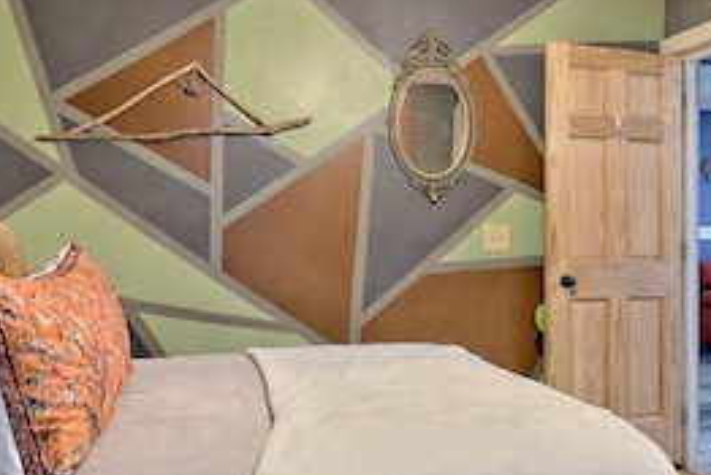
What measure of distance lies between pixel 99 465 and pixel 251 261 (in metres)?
2.06

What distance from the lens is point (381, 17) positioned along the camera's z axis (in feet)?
12.2

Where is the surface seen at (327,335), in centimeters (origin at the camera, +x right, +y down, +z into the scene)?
(-10, 42, 372)

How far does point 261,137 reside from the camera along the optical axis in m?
3.64

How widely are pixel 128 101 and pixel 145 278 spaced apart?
2.36 ft

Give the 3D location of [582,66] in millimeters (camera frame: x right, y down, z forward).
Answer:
(1057, -798, 3676)

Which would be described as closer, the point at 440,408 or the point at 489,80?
the point at 440,408

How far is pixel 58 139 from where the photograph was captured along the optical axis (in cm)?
352

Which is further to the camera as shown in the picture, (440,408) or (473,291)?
(473,291)

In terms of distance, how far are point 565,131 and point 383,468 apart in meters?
2.52

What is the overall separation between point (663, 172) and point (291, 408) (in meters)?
2.57

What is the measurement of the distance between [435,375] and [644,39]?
8.37 ft

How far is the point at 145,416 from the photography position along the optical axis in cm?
197

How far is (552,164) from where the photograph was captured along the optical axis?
143 inches

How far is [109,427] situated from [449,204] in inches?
87.2

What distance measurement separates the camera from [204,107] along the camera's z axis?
360 cm

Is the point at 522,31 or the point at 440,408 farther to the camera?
the point at 522,31

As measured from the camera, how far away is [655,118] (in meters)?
3.77

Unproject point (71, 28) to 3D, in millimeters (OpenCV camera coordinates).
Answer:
(-1090, -837, 3514)

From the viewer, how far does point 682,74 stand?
3.81 metres

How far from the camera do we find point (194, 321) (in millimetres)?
3604
